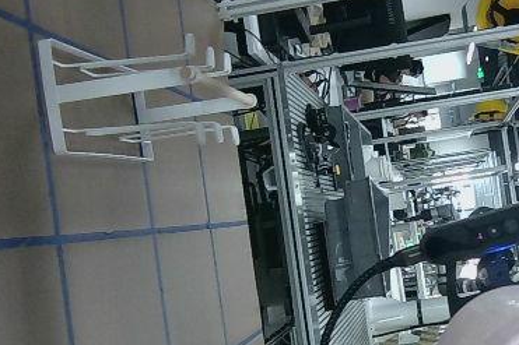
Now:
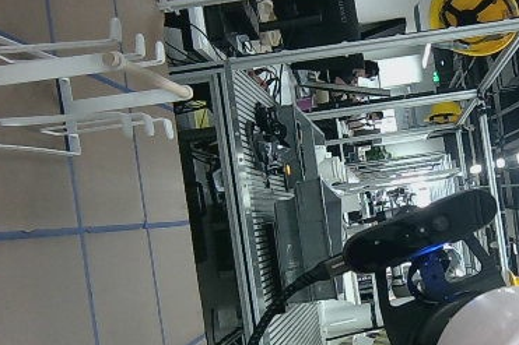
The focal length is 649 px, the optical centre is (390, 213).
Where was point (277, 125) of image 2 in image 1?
[327, 126]
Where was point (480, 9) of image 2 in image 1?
out of view
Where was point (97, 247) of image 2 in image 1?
[167, 247]
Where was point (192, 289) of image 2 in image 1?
[250, 286]
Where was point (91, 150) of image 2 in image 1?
[162, 155]
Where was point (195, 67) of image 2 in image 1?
[249, 71]
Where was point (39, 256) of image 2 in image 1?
[118, 255]
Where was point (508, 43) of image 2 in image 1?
out of view
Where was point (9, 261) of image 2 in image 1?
[93, 261]
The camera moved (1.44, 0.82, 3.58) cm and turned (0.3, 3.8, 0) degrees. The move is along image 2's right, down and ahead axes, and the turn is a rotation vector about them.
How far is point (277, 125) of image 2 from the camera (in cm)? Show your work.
In image 1: (327, 126)
Lens distortion: small
Without the rotation = (327, 126) rotated by (-0.3, -3.8, 0) degrees = (283, 129)
Disparity in x = 283 - 277 = 6 px, too small to triangulate
Depth by eye ~ 241.2 cm
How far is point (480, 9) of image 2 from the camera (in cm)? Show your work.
In image 1: out of view, so can't triangulate
Depth by eye ~ 205.1 cm
